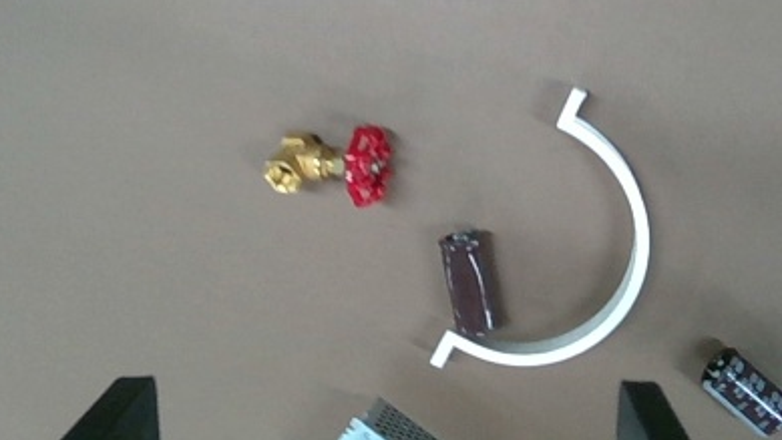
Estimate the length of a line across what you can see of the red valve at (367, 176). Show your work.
Real size ≈ 4.8 cm
Edges: (367, 127), (367, 205)
Apparent size = 205 - 127 = 78 px
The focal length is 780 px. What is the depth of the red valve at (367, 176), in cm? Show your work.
Distance from the camera = focal length · real size / apparent size = 780 · 4.8 / 78 = 48.0 cm
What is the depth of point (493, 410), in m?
0.517
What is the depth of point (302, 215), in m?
0.527
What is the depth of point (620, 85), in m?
0.479
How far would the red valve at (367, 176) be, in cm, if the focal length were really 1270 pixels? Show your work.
Distance from the camera = focal length · real size / apparent size = 1270 · 4.8 / 78 = 78.2 cm
